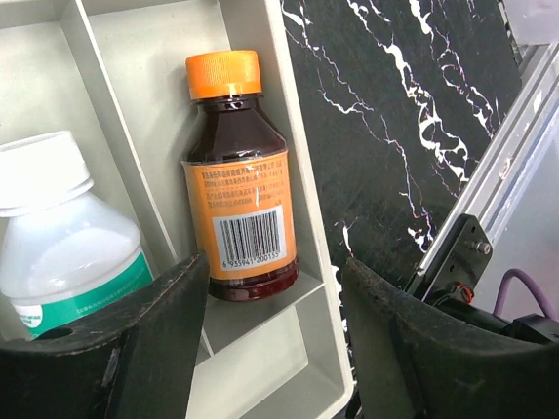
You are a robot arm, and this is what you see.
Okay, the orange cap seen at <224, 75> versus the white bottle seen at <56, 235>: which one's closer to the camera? The white bottle
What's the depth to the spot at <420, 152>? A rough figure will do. Around 277 millimeters
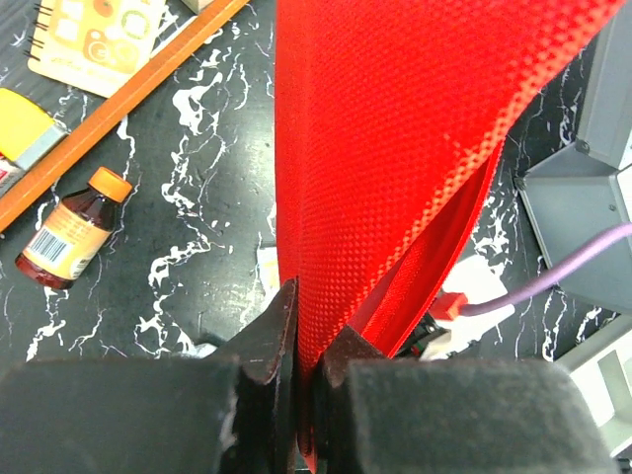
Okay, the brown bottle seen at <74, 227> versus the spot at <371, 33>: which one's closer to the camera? The spot at <371, 33>
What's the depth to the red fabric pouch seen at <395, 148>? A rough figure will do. Around 62 millimeters
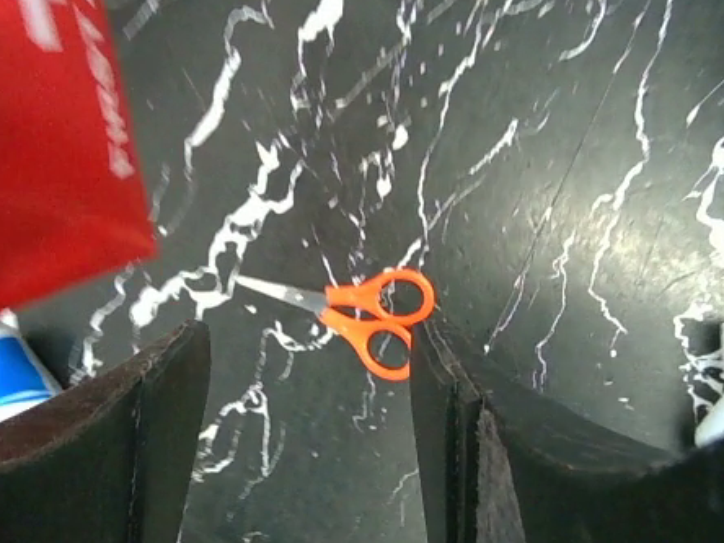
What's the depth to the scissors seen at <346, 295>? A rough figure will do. Around 278 millimeters
